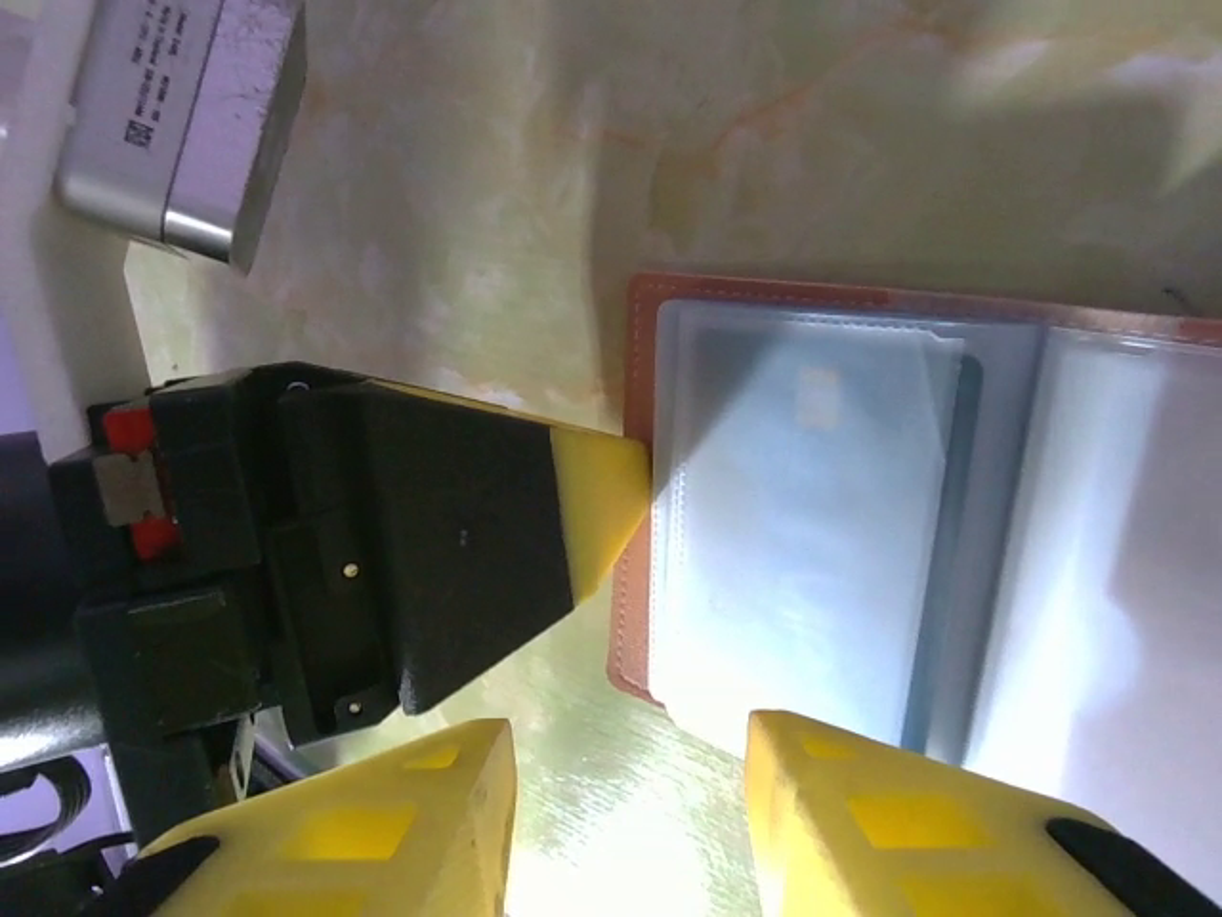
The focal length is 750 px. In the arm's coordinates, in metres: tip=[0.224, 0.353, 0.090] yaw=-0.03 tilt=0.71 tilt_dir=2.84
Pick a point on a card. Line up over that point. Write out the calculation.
Card: pixel (821, 533)
Going straight down, the gripper lands at: (838, 584)
Offset right in the image ≈ -0.004 m
Offset up in the image ≈ 0.009 m
Image right, in the arm's axes = (cos(yaw), sin(yaw)) = (cos(-0.03), sin(-0.03)) = (1.000, -0.030)
Image up, in the arm's axes = (-sin(yaw), cos(yaw)) = (0.030, 1.000)
Move = offset right * image right + offset up * image up = -0.004 * (1.000, -0.030) + 0.009 * (0.030, 1.000) = (-0.004, 0.009) m
Target = tip + move = (0.224, 0.353) + (-0.004, 0.009) = (0.220, 0.362) m
Distance to move = sqrt((-0.004)^2 + 0.009^2) = 0.010 m
Lined up already (within 0.02 m)? 0.010 < 0.02, so yes
